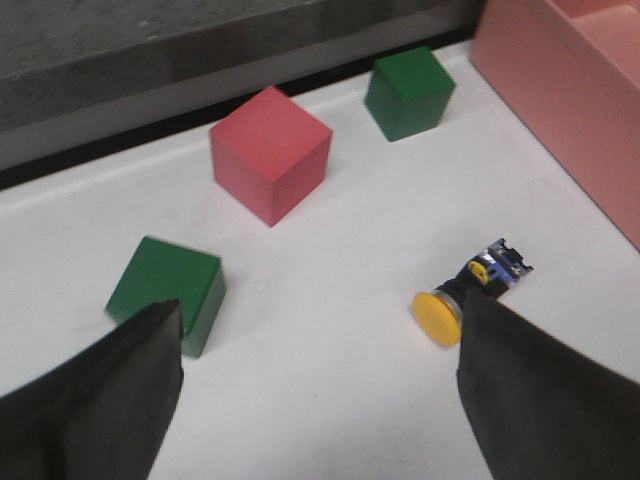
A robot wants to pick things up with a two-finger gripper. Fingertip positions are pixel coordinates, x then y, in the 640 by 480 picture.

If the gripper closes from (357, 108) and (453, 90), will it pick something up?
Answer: Yes

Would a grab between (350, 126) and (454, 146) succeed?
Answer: No

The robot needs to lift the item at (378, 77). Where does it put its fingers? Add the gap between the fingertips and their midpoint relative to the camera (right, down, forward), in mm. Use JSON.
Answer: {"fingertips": [[356, 95], [456, 114]], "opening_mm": 84, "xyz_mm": [71, -94, 407]}

